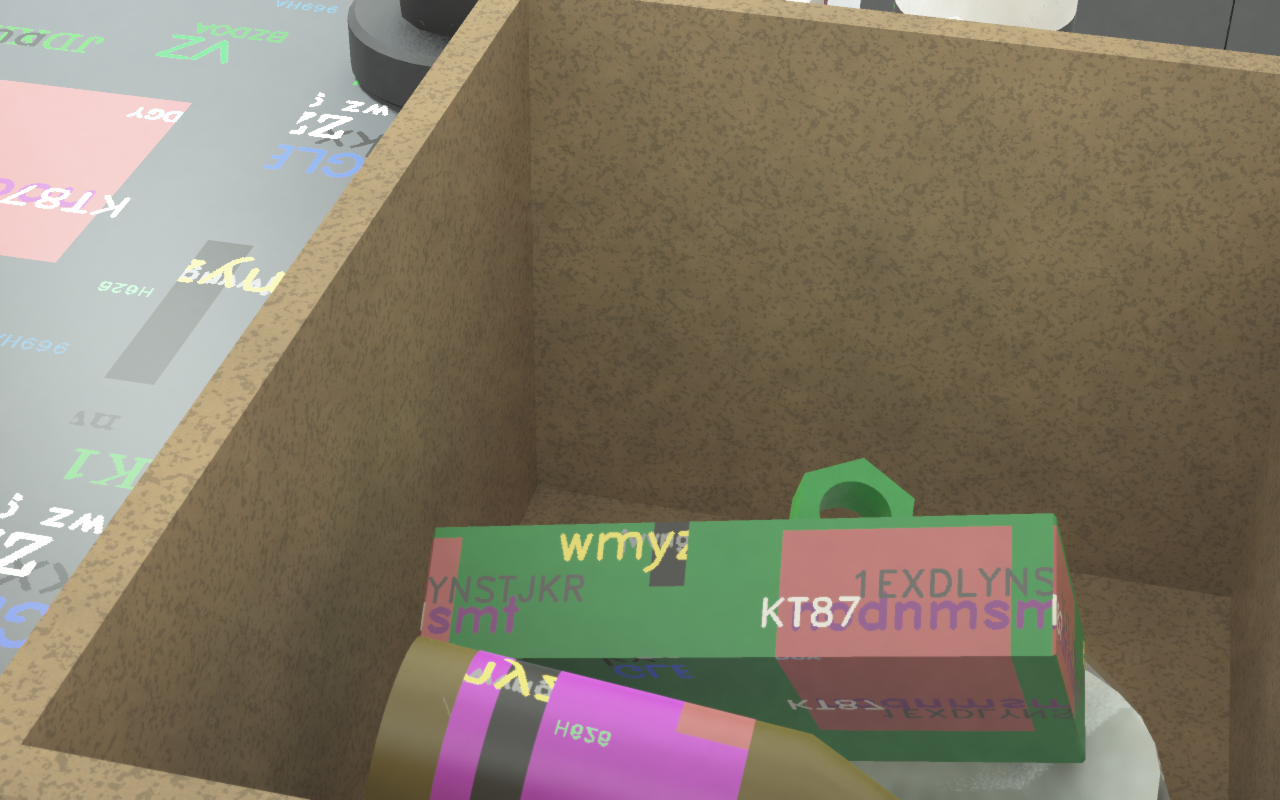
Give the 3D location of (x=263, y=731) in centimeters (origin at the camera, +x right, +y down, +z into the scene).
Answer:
(-10.1, 8.9, 56.4)

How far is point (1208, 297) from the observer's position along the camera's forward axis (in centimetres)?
72.4

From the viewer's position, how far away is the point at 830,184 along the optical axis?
28.87 inches

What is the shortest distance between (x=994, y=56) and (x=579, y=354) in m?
0.20

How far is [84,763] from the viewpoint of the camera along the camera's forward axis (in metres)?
0.42

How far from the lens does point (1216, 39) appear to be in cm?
222.6

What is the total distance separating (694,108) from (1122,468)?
20.8 cm

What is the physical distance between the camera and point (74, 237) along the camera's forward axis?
100.1cm

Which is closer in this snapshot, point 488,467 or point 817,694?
point 817,694

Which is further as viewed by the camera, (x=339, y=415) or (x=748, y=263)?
(x=748, y=263)

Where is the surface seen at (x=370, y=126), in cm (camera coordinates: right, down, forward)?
(-14.1, -14.3, 109.6)

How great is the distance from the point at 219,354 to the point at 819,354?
292 mm

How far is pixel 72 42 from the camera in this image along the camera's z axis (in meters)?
1.17

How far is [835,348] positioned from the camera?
772 mm

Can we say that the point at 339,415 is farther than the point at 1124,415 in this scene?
No

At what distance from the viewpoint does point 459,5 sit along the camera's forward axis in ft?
3.59

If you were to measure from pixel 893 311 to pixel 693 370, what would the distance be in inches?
3.25
